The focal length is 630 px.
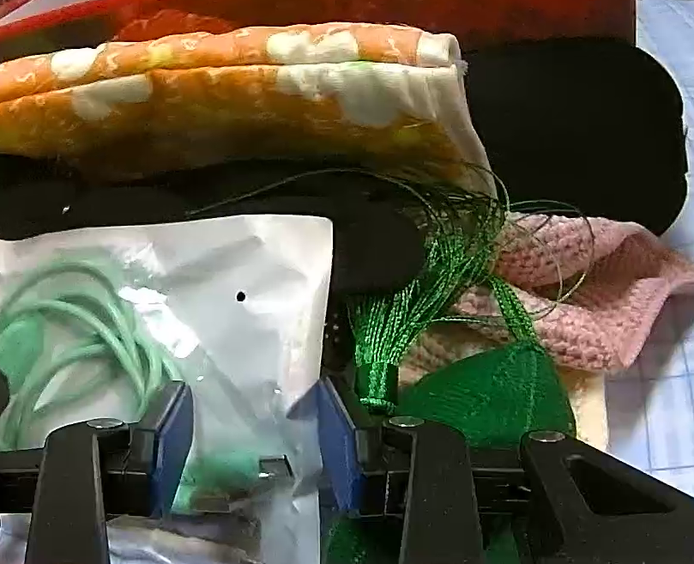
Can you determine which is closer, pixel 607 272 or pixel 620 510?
pixel 620 510

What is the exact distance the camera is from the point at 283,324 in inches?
6.64

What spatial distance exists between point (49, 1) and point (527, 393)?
351mm

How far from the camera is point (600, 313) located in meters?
0.174

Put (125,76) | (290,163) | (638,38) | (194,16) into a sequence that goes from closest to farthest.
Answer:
(125,76)
(290,163)
(194,16)
(638,38)

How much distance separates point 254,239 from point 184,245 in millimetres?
22

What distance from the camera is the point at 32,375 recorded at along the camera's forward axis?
0.179 metres

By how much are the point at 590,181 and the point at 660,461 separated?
0.297ft

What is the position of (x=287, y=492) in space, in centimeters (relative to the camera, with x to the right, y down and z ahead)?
(-1.4, 5.3, 15.6)

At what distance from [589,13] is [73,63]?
0.159 meters

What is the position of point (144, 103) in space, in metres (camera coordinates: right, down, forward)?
(-0.053, -0.047, 0.158)

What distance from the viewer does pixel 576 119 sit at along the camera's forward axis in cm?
19.3

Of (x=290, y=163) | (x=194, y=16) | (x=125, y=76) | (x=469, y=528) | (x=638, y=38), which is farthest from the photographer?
(x=638, y=38)

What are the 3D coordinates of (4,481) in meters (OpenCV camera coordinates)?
(-0.049, 0.030, 0.081)

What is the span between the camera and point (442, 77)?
13.8 centimetres

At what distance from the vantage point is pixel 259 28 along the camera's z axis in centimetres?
15.1

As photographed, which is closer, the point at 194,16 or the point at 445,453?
the point at 445,453

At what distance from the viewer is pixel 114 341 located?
16.8cm

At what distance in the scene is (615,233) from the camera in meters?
0.184

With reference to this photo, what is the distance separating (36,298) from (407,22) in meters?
0.152

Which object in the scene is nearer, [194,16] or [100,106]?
[100,106]

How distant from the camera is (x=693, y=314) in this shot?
0.208m

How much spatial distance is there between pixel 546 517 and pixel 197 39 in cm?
13.7
